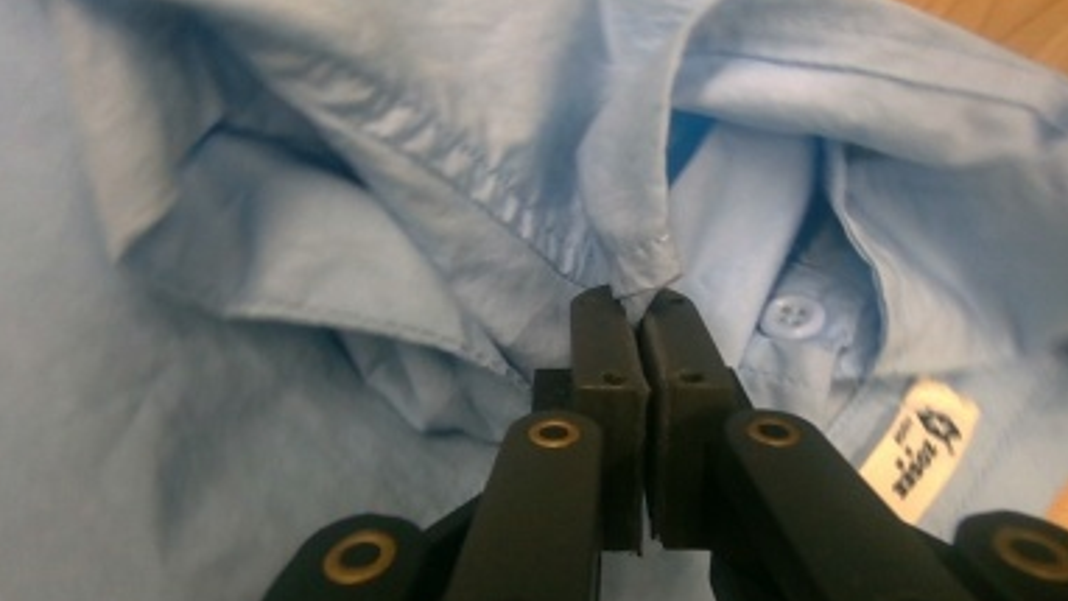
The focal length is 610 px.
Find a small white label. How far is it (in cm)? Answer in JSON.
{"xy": [912, 462], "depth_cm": 10.7}
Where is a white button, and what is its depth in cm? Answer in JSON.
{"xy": [792, 314], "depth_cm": 11.6}
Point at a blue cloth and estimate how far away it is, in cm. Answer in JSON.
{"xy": [294, 236], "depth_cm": 11.3}
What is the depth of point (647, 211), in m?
0.099
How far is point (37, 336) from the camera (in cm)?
10.7
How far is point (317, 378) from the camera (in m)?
0.123
